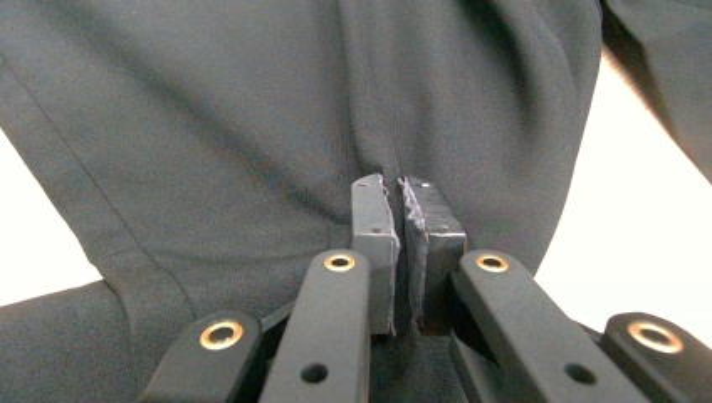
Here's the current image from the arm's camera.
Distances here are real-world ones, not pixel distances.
- How far is it from the spot at pixel (264, 136) over to the spot at pixel (282, 111)?
- about 13 mm
- depth from camera for the spot at pixel (439, 104)
- about 130 mm
- Next, the distance between the spot at pixel (316, 101) and the spot at pixel (42, 145).
- about 80 mm
- Find the distance between the spot at pixel (439, 104) and the spot at pixel (242, 27).
- about 76 mm
